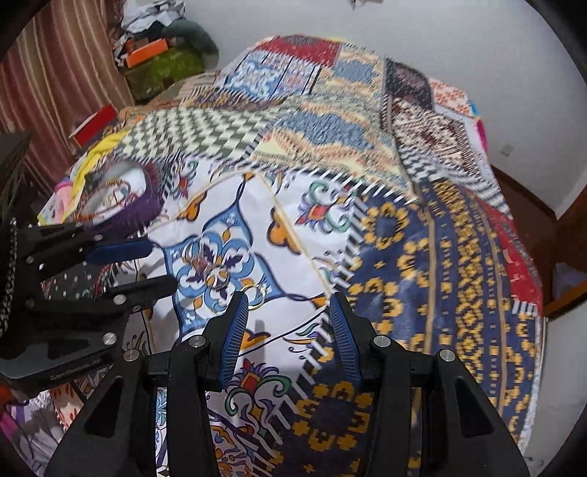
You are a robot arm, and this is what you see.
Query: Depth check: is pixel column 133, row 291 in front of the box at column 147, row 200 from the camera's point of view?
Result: yes
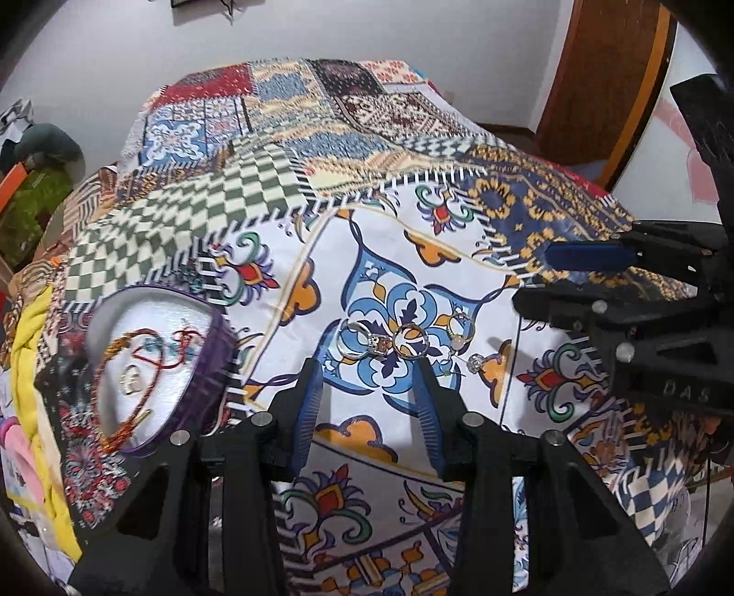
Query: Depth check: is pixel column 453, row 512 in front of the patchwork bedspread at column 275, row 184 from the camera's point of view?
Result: yes
